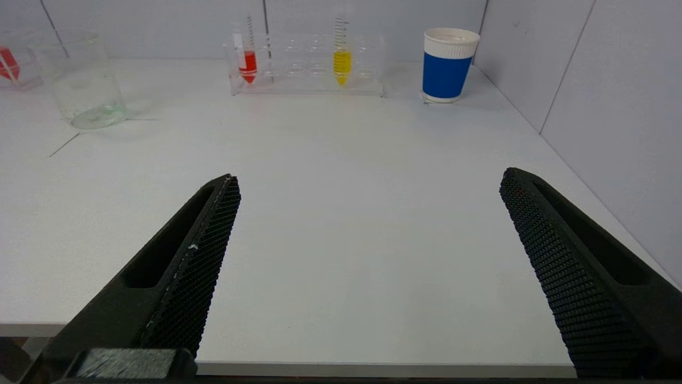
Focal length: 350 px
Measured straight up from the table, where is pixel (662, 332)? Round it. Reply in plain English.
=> Relative to the table, the height of pixel (662, 332) is 16 cm.
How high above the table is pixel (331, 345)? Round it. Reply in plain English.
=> Relative to the table, the height of pixel (331, 345) is 0 cm.
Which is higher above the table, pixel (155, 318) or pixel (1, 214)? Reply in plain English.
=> The one that's higher is pixel (155, 318).
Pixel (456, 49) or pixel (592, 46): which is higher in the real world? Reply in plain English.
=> Of pixel (456, 49) and pixel (592, 46), pixel (592, 46) is higher.
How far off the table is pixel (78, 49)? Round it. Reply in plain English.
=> Relative to the table, the height of pixel (78, 49) is 10 cm.
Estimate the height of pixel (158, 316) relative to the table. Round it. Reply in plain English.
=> Relative to the table, the height of pixel (158, 316) is 15 cm.
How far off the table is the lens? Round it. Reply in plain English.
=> The camera is 22 cm above the table.
